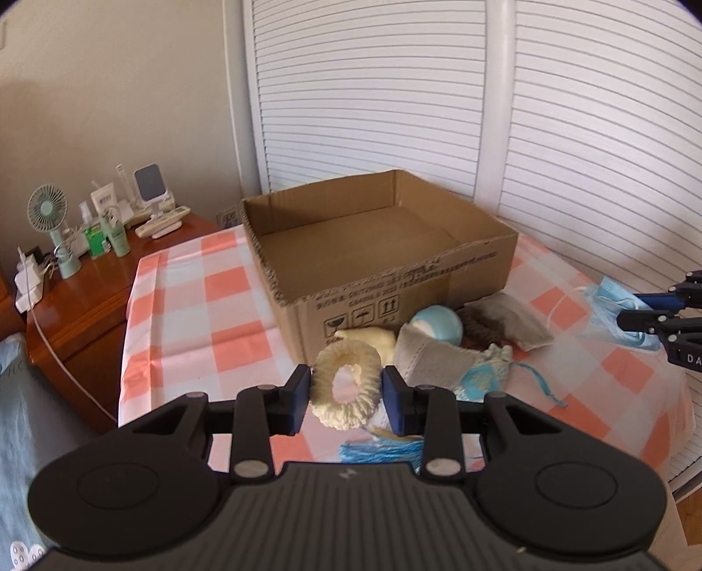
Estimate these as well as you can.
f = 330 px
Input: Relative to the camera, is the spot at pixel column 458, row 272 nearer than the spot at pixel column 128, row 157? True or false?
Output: true
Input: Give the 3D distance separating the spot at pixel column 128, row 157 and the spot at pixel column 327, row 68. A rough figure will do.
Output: 59 cm
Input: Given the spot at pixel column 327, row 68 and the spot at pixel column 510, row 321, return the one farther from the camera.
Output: the spot at pixel column 327, row 68
